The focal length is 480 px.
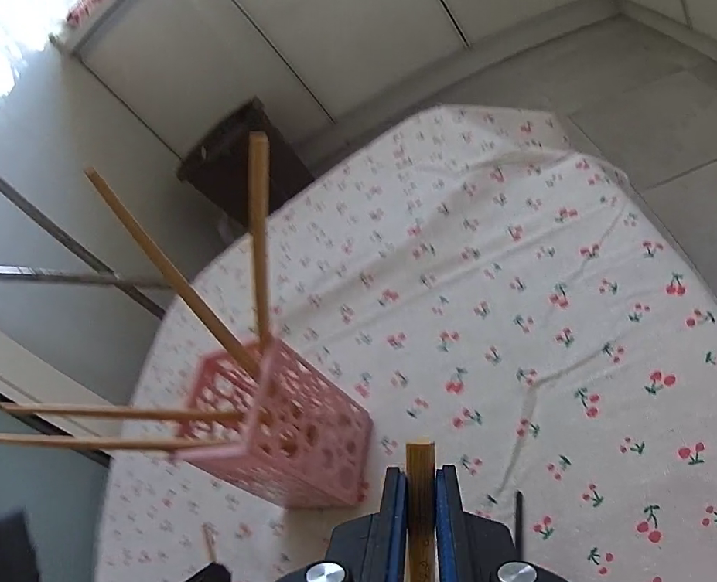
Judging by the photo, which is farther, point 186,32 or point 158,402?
point 186,32

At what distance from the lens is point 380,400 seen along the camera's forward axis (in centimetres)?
32.4

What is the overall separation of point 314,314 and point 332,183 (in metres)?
0.20

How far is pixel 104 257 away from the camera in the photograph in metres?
0.88

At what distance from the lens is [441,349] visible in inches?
12.61

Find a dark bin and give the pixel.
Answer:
(243, 166)

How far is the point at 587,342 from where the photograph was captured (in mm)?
256

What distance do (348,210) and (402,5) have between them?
82.5cm

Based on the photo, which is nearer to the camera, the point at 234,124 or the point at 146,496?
the point at 146,496

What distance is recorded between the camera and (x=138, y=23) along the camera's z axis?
985 millimetres

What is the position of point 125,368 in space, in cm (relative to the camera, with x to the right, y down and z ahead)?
(-43.4, 12.6, 80.0)

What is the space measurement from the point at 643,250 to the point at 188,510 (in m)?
0.42

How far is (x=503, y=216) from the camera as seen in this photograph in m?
0.37

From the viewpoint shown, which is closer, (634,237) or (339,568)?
(339,568)

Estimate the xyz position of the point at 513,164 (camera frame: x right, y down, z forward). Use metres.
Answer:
(0.133, -0.116, 0.399)

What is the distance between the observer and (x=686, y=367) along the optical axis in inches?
8.20

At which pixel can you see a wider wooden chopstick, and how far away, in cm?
[420,467], 11.7 cm

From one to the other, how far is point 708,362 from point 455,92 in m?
1.11

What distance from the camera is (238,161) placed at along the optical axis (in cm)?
99.6
